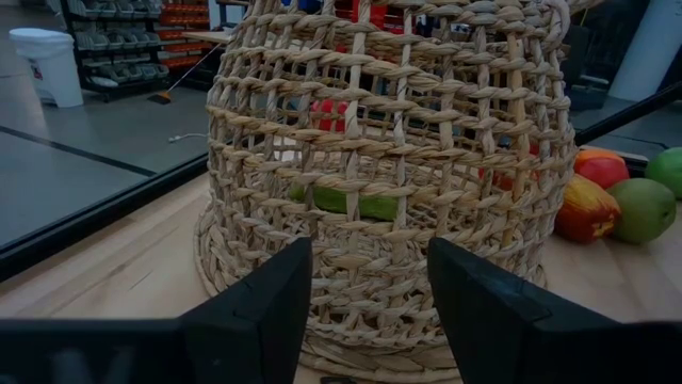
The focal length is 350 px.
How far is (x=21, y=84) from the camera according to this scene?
3640 millimetres

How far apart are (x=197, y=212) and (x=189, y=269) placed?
0.336 feet

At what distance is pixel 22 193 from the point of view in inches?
75.51

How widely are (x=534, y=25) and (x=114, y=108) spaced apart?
4.085 meters

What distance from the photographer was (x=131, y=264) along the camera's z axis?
319 mm

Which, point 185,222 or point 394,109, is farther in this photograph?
point 185,222

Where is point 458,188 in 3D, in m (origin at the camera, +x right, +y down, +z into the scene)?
(0.069, -0.004, 0.207)

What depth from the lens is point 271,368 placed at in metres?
0.064

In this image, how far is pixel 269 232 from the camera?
0.223 metres

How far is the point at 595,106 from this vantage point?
11.846ft

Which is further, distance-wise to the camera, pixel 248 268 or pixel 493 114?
pixel 248 268

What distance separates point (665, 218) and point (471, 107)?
1.241ft

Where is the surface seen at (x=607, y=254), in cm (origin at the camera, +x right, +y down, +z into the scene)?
(32.1, 7.2, 41.5)

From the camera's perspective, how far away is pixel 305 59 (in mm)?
200

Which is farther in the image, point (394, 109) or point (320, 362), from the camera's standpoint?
point (320, 362)

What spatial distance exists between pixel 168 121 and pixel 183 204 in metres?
3.277

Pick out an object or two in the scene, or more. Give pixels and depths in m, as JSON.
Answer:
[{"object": "basket wall", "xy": [394, 160], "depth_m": 0.195}]

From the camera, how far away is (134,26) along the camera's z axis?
12.593 feet
